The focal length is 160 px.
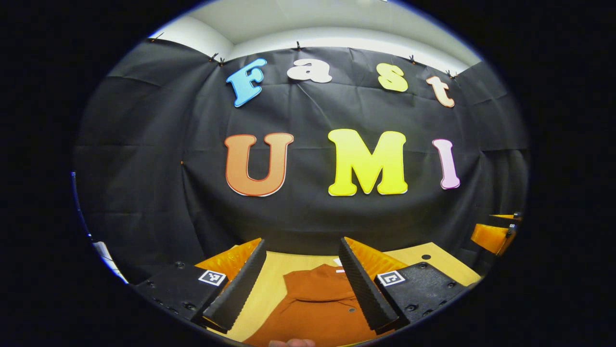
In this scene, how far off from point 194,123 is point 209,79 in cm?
36.7

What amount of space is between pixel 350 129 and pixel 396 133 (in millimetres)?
214

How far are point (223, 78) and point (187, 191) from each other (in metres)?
0.767

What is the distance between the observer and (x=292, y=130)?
0.604m

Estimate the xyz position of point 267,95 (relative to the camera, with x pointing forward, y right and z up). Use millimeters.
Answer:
(608, -182, 422)

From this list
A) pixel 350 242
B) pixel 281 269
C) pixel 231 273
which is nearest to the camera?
pixel 231 273

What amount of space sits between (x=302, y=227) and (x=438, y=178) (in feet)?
2.186

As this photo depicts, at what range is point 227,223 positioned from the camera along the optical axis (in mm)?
613

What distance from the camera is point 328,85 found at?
1.942 ft

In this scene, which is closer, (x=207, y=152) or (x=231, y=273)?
(x=231, y=273)

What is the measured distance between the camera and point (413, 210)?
53.4 cm

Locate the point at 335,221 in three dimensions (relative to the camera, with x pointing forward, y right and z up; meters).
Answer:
(0.563, 0.110, -0.198)

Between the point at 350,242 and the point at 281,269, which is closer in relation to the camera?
the point at 350,242

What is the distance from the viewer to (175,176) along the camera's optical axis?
568mm

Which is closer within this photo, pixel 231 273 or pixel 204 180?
pixel 231 273

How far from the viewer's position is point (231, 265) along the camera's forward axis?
76 mm

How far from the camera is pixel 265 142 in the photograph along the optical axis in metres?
0.610

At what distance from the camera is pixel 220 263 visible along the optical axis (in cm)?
7.5

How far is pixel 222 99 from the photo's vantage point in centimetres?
64.5

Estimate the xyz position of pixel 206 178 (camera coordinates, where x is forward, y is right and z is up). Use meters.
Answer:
(0.594, -0.459, -0.013)

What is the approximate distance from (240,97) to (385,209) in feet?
2.888

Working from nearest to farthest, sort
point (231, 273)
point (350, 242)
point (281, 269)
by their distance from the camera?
1. point (231, 273)
2. point (350, 242)
3. point (281, 269)

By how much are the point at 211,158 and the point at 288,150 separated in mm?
371
